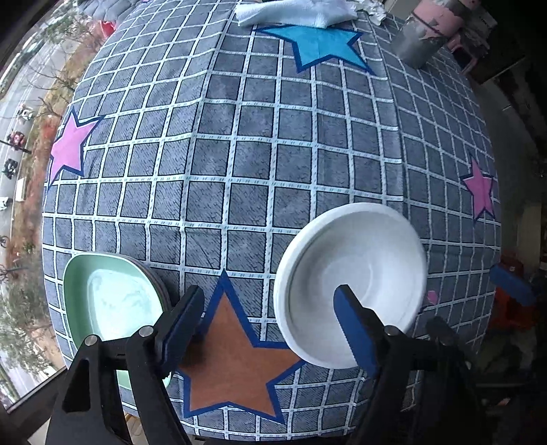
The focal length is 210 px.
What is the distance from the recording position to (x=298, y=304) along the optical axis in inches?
6.29

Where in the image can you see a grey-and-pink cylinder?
[427, 31]

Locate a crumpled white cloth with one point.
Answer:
[297, 14]

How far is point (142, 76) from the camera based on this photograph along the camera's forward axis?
0.175 meters

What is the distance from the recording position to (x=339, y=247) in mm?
175

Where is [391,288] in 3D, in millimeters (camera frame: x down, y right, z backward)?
(50, 113, -165)

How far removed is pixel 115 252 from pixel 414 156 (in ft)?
1.154

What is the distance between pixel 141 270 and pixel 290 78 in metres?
0.240

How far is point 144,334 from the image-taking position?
66 mm

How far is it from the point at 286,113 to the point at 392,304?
208 mm

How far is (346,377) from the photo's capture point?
7.45 inches

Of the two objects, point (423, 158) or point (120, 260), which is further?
point (423, 158)

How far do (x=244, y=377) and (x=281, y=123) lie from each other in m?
0.259

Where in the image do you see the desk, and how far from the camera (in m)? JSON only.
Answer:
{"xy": [259, 164], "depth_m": 0.184}

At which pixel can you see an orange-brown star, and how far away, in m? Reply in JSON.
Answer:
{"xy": [231, 353], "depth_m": 0.181}

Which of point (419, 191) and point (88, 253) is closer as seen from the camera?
point (88, 253)

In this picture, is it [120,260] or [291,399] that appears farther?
[291,399]

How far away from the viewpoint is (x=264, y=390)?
18.3cm

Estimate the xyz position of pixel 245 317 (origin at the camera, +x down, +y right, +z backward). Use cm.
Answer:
(7.7, -2.1, -18.2)

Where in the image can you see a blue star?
(321,45)

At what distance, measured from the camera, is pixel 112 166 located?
17.5cm

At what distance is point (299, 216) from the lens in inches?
7.36
